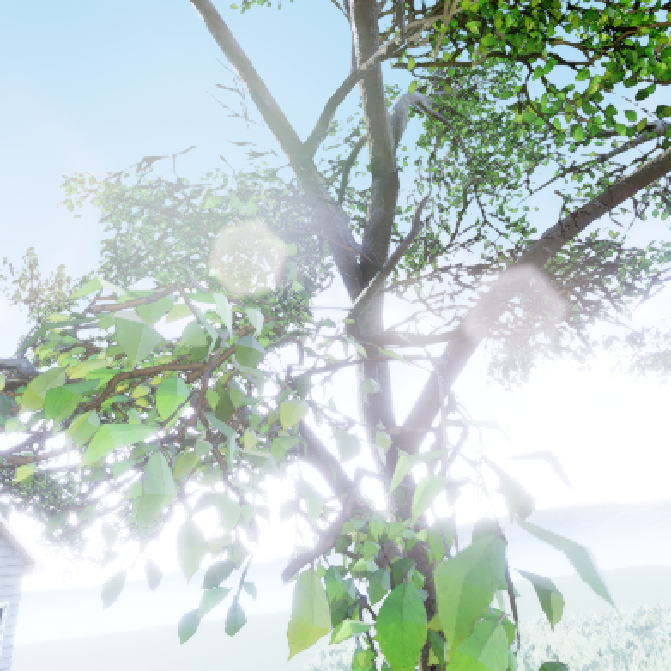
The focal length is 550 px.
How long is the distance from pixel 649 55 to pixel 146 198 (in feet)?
23.3

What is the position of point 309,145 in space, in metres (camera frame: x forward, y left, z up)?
(6.85, 0.32, 2.47)

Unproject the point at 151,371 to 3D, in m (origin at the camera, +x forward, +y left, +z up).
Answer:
(1.37, 0.44, -0.08)

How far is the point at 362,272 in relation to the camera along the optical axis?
23.9ft

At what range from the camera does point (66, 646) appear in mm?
67537

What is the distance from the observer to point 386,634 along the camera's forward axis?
2.86 ft

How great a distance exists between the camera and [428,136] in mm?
14893

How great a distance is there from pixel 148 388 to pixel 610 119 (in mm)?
4298

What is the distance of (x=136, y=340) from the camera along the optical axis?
0.94 meters

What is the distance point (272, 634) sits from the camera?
5280 cm

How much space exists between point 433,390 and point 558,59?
3658 mm

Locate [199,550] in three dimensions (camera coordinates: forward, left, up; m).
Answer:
(1.35, 0.31, -0.49)

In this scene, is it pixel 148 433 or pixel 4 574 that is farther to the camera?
pixel 4 574

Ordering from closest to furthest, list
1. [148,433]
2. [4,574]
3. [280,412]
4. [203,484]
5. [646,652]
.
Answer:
[148,433] < [280,412] < [203,484] < [4,574] < [646,652]

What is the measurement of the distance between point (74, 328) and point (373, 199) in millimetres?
26623

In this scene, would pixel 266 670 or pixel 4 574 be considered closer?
pixel 4 574

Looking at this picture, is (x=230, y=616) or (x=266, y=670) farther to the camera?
(x=266, y=670)

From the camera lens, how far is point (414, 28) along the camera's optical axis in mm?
5816

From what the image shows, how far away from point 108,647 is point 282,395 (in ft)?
224

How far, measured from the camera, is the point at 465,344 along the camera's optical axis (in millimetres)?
6146

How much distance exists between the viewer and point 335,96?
642cm

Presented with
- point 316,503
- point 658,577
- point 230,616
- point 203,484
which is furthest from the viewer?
point 658,577

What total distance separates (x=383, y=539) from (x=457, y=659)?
2.08 m
